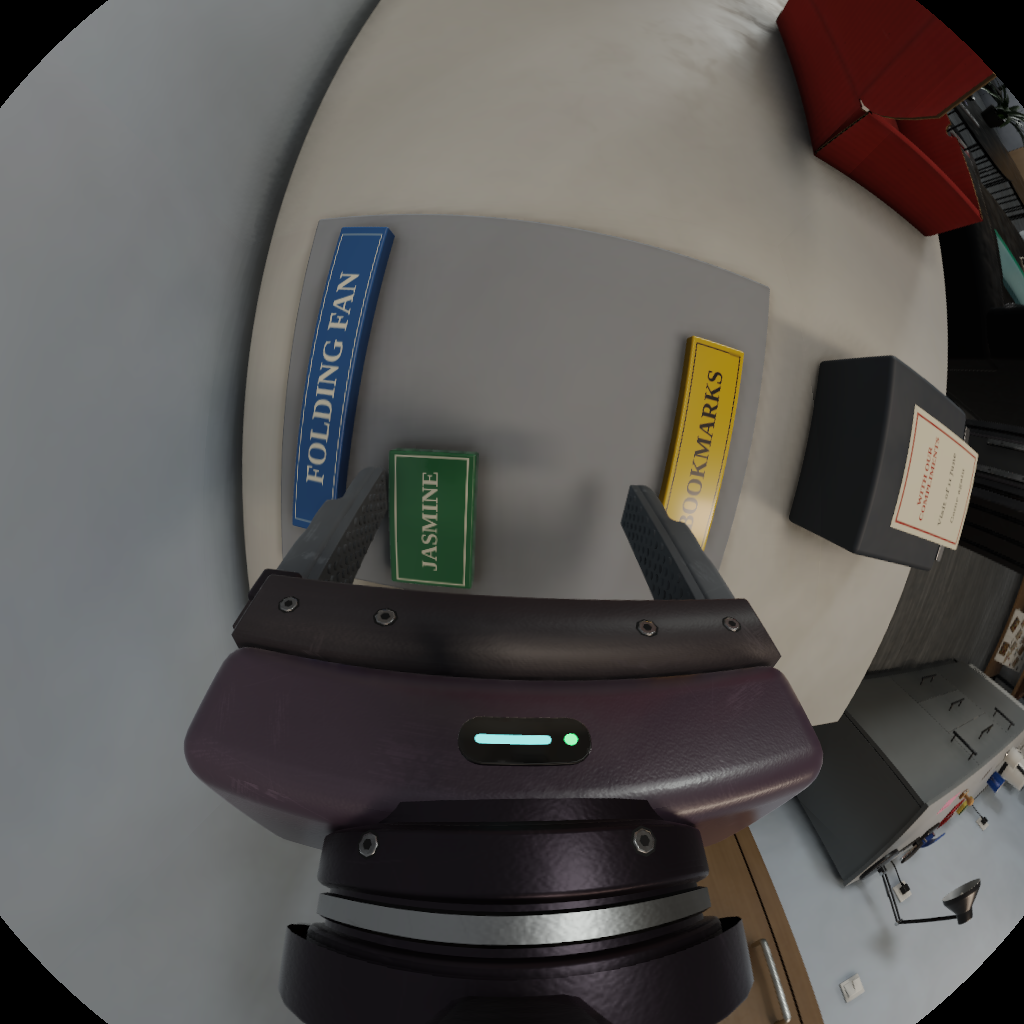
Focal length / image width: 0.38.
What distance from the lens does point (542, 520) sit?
0.232 meters

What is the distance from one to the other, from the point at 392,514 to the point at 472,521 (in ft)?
0.154

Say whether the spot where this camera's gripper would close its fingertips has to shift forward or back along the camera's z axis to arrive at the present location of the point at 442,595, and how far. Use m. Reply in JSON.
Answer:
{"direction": "back", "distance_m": 0.088}

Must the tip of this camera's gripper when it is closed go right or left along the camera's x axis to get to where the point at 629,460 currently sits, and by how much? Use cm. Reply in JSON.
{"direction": "right", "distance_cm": 7.0}

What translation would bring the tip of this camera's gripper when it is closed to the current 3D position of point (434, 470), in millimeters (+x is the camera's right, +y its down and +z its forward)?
(-40, -16, 48)

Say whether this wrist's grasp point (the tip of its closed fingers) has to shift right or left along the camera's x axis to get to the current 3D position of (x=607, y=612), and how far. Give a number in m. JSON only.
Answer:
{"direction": "right", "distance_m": 0.021}

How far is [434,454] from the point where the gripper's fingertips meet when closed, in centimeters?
6.6

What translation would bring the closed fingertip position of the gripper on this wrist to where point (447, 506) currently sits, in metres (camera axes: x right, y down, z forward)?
(-0.034, 0.004, 0.053)

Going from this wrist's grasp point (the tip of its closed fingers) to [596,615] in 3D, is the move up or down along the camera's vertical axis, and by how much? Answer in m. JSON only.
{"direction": "down", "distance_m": 0.027}

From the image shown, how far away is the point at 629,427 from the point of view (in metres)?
0.216

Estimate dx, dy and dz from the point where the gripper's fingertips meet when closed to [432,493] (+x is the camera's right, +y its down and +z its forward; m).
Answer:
(-0.042, -0.004, 0.052)

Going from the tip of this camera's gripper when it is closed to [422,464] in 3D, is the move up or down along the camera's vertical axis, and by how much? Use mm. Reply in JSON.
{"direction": "up", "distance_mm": 19}

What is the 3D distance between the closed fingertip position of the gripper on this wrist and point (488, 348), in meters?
0.097

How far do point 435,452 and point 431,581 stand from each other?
7.6cm

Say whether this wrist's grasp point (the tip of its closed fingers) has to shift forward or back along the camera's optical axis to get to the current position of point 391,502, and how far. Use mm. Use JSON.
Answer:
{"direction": "forward", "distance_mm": 54}

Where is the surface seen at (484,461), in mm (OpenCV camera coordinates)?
(-16, -29, 224)

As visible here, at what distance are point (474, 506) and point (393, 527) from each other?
4.9 centimetres

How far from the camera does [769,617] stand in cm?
25.5

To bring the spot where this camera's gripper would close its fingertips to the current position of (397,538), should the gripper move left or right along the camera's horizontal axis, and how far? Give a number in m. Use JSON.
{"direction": "left", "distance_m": 0.065}

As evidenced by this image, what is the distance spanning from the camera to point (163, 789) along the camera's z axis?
0.149m
